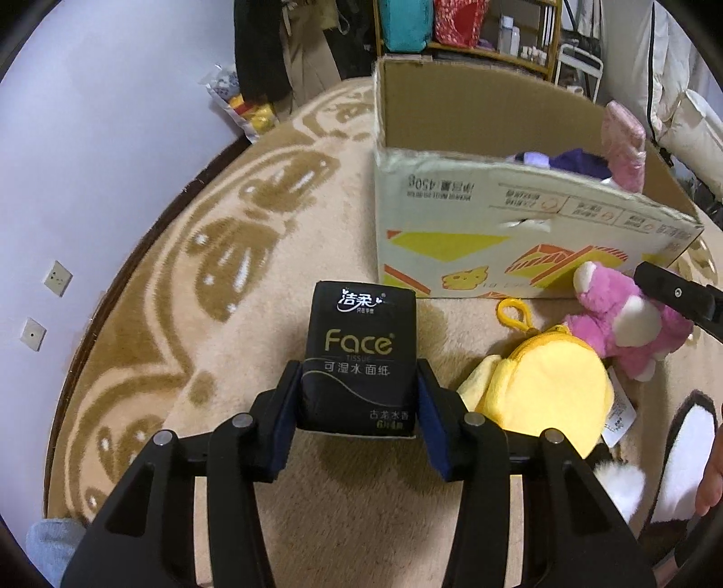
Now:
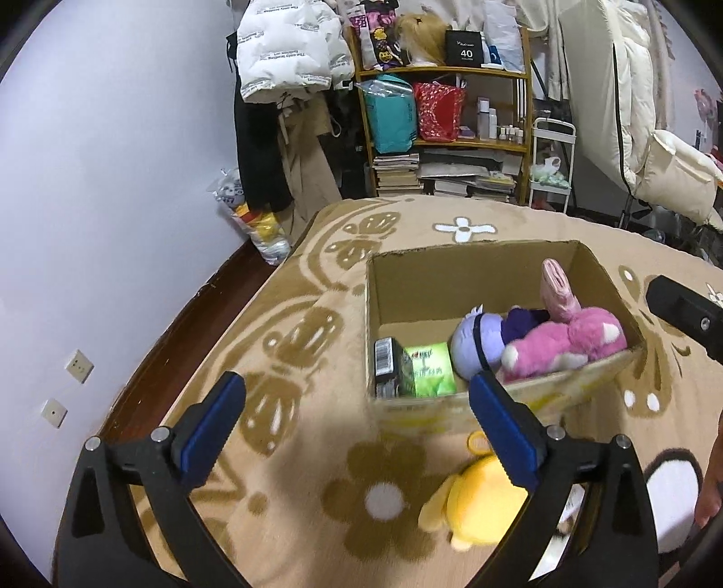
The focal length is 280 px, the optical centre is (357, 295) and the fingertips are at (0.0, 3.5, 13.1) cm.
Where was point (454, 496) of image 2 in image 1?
[500, 385]
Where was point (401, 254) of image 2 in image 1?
[421, 64]
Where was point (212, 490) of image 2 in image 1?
[154, 376]
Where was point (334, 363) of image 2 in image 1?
[324, 201]
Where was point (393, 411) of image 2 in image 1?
[417, 194]
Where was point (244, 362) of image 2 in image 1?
[214, 211]
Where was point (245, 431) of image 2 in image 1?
[202, 291]
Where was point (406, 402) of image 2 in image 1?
[441, 169]
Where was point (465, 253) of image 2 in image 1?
[500, 81]
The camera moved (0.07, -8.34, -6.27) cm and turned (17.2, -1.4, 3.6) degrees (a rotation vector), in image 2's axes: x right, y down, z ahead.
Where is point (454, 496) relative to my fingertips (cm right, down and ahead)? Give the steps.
Same point in image 1: (500, 385)
Lens distortion: too large to triangulate
Depth by eye: about 16.0 cm
Right of the camera: about 7.3 cm
Down from the camera: about 15.1 cm
Offset = (right, down, depth) - fingertips = (7.3, 15.1, 16.0) - (0.0, 3.5, 13.1) = (7.3, 11.6, 2.9) cm
Between the fingers? no
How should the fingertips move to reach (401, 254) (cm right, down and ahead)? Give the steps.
Same point in image 1: (421, 64)
Lens distortion: too large to triangulate
Depth by eye: about 25.5 cm
Right of the camera = (x - centre x) * depth / focal length = (401 - 357) * 25.5 / 280 = 4.0 cm
Down from the camera = (y - centre y) * depth / focal length = (254 - 295) * 25.5 / 280 = -3.7 cm
Offset = (right, down, depth) - fingertips = (4.0, -3.7, 25.5) - (0.0, 3.5, 13.1) = (4.0, -7.2, 12.4) cm
Between the fingers? no
